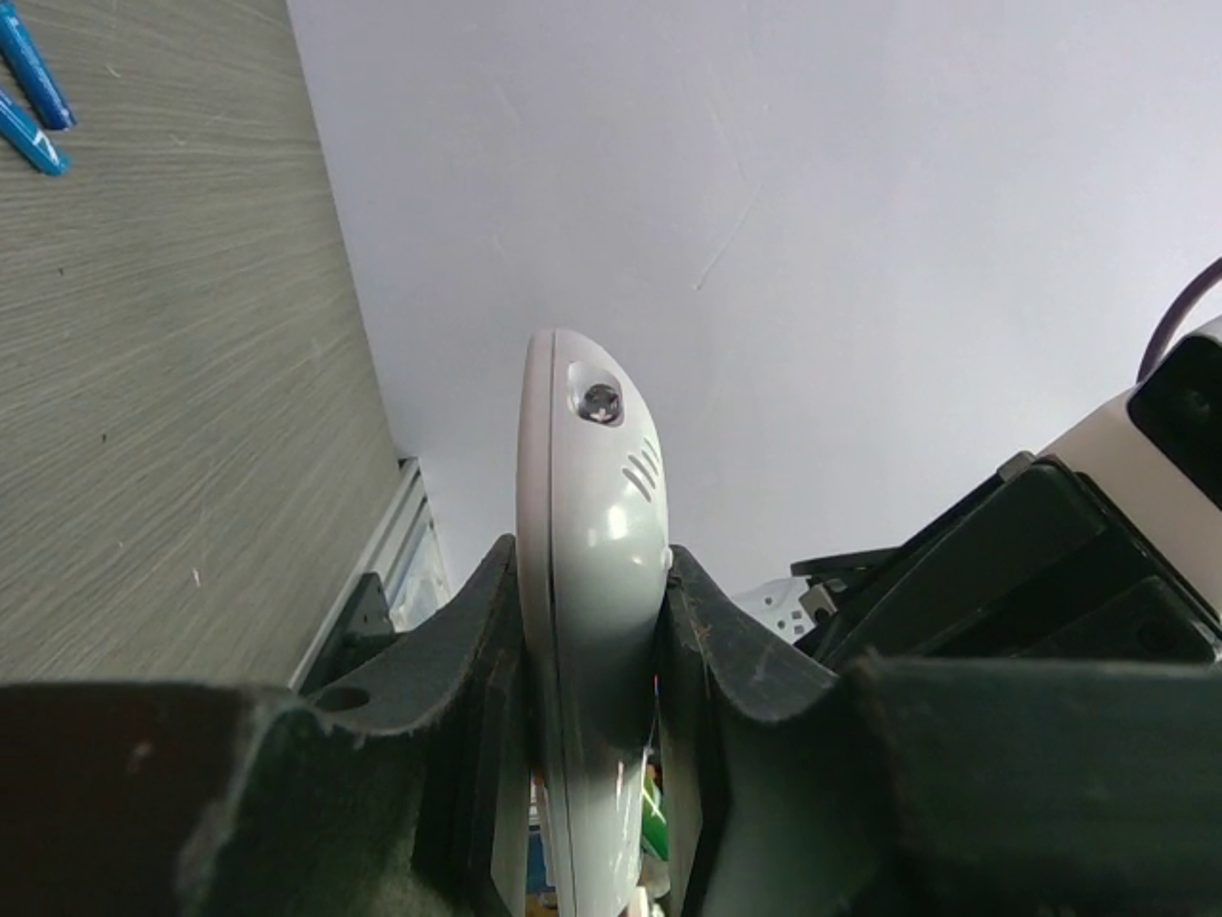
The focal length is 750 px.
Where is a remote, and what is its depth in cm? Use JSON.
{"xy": [589, 553], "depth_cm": 9.1}
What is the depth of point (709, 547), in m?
0.825
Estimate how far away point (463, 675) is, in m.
0.081
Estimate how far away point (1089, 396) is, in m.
0.773
